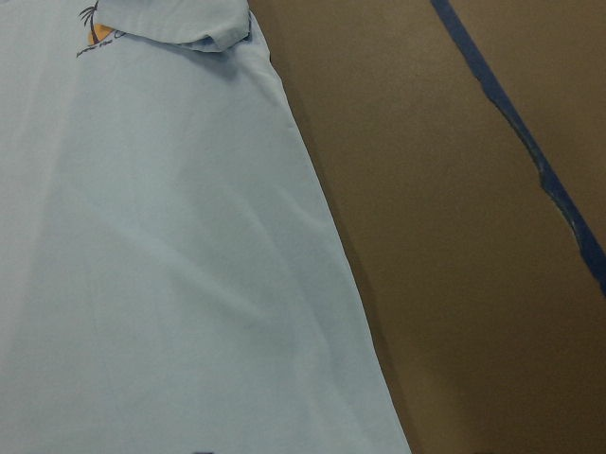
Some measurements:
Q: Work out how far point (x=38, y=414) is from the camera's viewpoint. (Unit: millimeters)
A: About 316 millimeters
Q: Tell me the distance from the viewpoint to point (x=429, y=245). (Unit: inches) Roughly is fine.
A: About 10 inches
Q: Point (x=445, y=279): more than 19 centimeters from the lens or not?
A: Yes
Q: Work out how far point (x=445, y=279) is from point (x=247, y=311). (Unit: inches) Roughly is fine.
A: About 5 inches
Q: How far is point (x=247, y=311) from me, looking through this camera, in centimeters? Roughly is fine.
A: About 28 centimeters
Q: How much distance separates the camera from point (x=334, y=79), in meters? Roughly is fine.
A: About 0.31 meters
